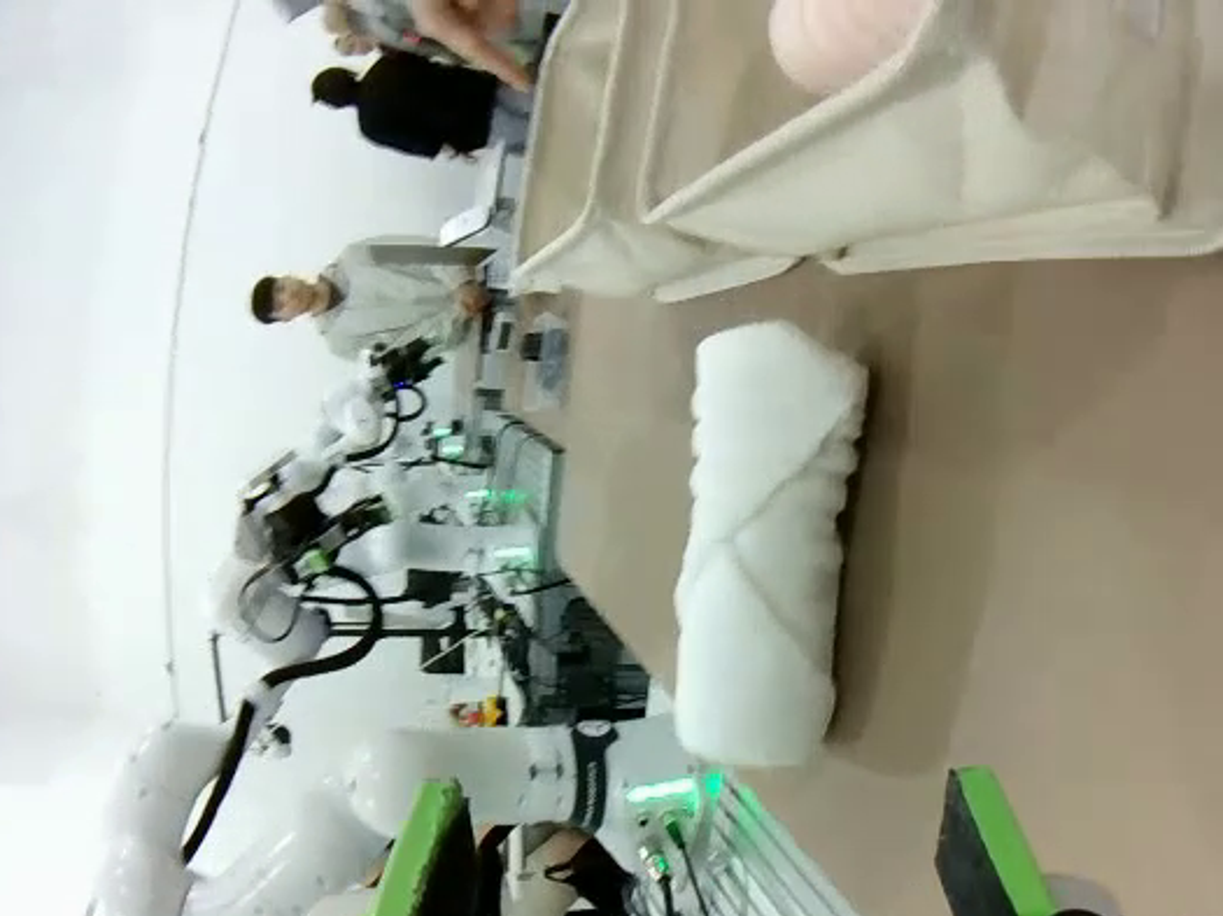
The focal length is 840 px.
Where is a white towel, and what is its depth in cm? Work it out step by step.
Pixel: (774, 541)
Edges: (743, 768), (787, 323)
Apparent size = √((787 - 743)² + (768 - 323)²) = 447 px
Real size ≈ 21.5 cm
Depth = focal length × real size / apparent size = 840 × 21.5 / 447 = 40.4 cm
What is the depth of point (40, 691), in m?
3.698
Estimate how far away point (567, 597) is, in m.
1.932
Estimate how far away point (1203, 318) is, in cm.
23.3
